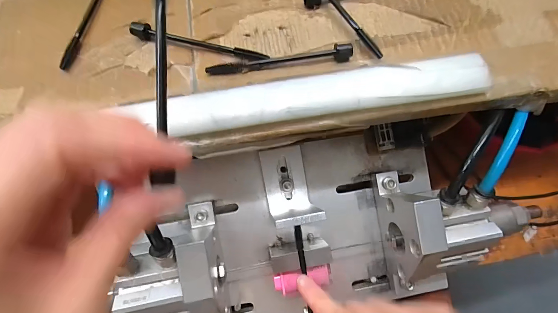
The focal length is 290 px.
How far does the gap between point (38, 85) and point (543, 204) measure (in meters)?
0.48

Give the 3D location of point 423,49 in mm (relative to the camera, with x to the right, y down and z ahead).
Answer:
(102, -75, 202)

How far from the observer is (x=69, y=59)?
199 millimetres

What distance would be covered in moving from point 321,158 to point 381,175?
0.183ft

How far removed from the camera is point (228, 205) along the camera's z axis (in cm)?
25.6

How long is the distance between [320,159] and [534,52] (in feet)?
0.57

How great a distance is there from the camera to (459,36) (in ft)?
0.68

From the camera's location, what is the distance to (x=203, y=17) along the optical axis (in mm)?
213

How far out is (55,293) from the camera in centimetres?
9.1

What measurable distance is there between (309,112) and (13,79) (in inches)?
8.00

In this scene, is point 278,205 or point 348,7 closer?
point 348,7

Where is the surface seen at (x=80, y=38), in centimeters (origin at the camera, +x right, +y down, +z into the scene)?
(-14.2, -8.4, 20.4)

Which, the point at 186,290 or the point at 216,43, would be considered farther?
the point at 216,43

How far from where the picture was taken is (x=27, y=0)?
0.22 m

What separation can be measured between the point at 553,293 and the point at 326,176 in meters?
1.29

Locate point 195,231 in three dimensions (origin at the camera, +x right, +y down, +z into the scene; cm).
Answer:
(-7.0, 6.3, 24.0)

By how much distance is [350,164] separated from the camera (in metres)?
0.27

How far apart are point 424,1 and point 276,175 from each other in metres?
0.18

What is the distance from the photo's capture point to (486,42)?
0.673ft

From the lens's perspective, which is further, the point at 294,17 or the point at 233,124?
the point at 294,17

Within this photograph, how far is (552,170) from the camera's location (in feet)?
1.08
